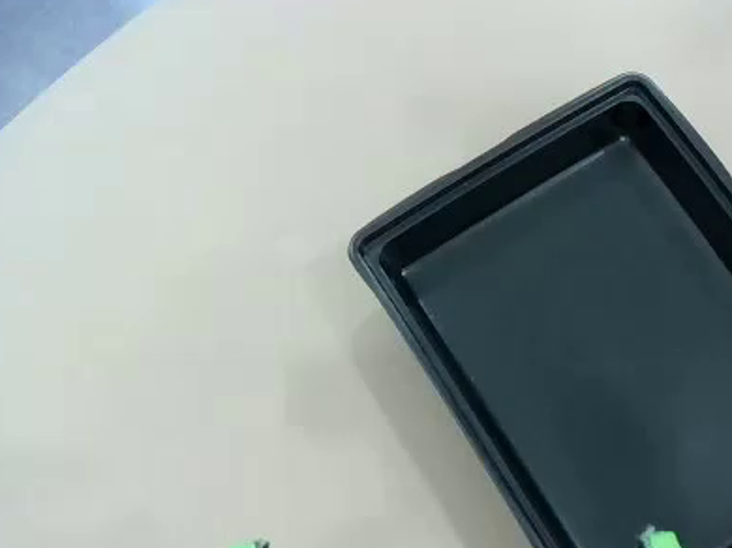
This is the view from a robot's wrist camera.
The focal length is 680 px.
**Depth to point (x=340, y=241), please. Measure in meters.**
0.290 meters.

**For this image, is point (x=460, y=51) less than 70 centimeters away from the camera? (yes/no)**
Yes.

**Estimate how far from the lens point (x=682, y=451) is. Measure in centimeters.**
23.1 centimeters.

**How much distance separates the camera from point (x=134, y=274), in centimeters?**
31.3 centimeters.

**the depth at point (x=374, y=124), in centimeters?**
30.3 centimeters.

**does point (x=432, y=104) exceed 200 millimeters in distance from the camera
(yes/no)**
Yes.

